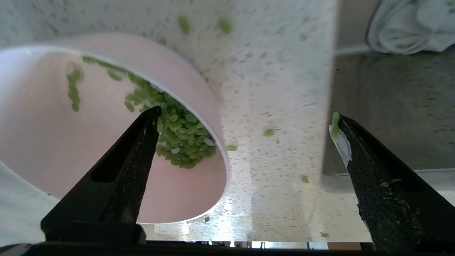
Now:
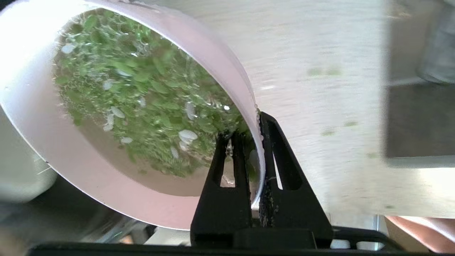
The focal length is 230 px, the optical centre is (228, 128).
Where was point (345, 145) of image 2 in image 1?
[252, 171]
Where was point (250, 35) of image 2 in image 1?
out of view
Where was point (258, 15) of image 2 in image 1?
out of view
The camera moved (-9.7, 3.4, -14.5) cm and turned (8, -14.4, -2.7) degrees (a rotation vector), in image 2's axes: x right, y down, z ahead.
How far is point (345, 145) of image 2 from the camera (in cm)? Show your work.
Match in image 1: (252, 171)
Lens distortion: small
Without the rotation = (252, 171) rotated by (-8, 14.4, 2.7) degrees = (312, 212)
Disparity in y = 212 - 145 = 67 px
Pixels from centre = 212 - 128 = 84 px
Depth = (focal length * move down - pixels from centre * move ahead) / disparity = (230 * 3.4 - 84 * (-14.5)) / 67 = (782 - (-1218)) / 67 = 2000 / 67 = 29.9 cm
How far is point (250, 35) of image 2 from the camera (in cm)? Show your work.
Match in image 1: out of view, so can't triangulate
Depth by eye ≈ 26.4 cm
